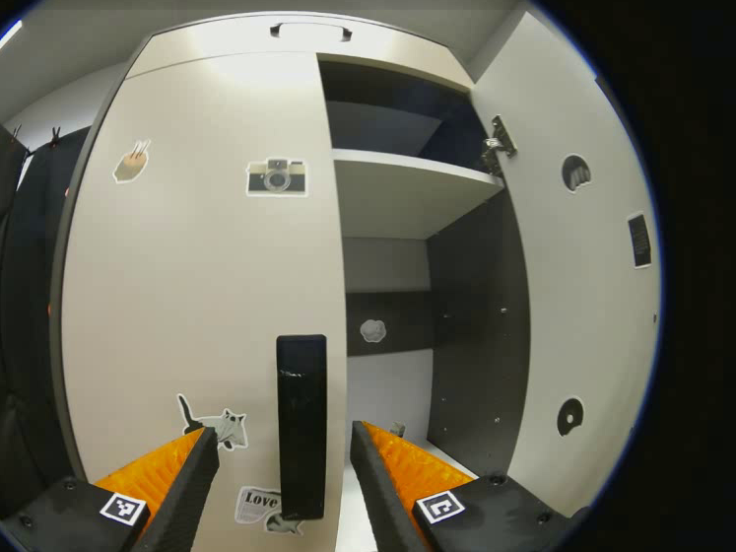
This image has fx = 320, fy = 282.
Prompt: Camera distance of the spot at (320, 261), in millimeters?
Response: 228 millimeters, roughly.

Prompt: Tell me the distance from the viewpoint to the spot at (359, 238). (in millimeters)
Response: Depth: 538 millimeters.

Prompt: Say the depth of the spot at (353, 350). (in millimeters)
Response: Looks like 499 millimeters.

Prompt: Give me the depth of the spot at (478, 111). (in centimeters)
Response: It's about 37.6 centimeters away.

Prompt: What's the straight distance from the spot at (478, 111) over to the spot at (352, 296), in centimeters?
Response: ~38.7 centimeters

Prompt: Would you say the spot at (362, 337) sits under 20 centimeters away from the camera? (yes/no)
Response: No

